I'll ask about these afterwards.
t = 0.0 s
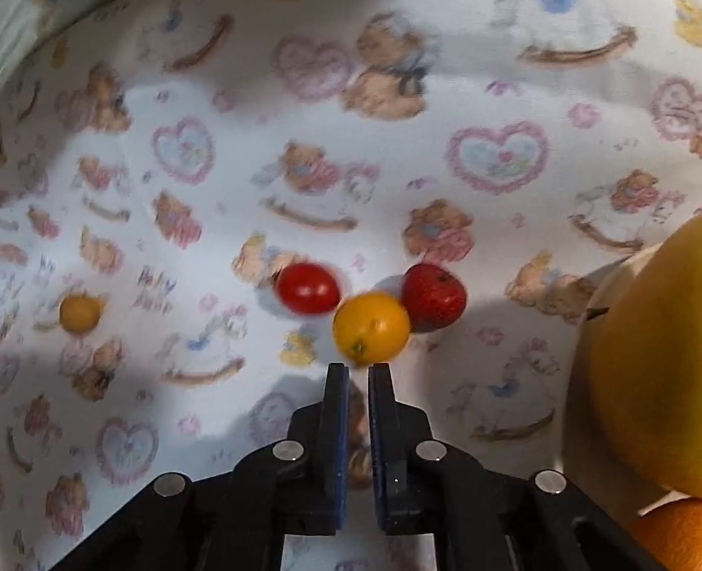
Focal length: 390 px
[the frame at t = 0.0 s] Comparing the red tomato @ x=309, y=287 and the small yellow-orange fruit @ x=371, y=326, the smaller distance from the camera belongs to the small yellow-orange fruit.
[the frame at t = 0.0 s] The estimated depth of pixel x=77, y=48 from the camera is 121 millimeters.
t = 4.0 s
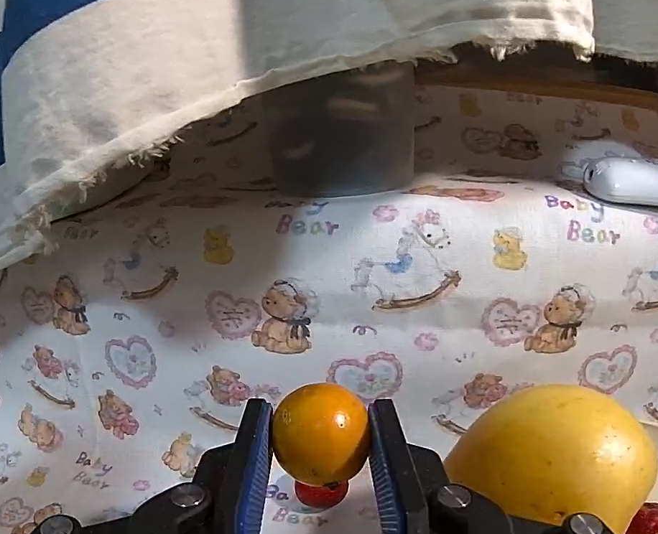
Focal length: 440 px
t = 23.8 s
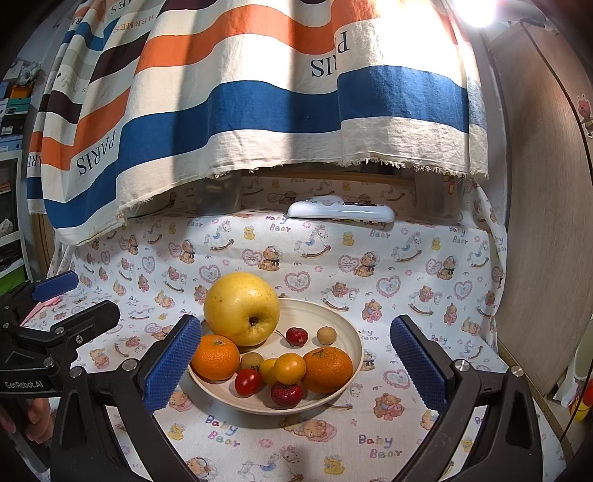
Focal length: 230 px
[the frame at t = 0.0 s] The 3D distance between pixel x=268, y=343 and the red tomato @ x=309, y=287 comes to 31 millimeters.
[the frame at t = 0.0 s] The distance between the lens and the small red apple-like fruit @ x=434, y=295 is 141 millimeters.
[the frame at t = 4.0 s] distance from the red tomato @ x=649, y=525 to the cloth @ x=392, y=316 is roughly 159 millimeters
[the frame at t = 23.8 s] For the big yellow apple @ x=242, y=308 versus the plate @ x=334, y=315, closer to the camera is the big yellow apple.
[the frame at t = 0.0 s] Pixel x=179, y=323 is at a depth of 177 millimeters.
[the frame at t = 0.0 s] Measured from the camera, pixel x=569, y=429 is 94 millimeters away.
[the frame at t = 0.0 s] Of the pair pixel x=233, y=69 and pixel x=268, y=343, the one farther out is pixel x=268, y=343.
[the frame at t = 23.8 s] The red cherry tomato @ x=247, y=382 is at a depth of 180 millimeters.
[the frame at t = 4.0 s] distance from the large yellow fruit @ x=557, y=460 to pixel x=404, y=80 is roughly 183 millimeters
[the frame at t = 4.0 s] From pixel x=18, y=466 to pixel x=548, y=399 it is 313 millimeters.
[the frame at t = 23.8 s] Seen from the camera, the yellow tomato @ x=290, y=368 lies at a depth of 169 millimeters.
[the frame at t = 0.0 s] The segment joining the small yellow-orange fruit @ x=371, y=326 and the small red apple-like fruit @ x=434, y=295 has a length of 28 millimeters.
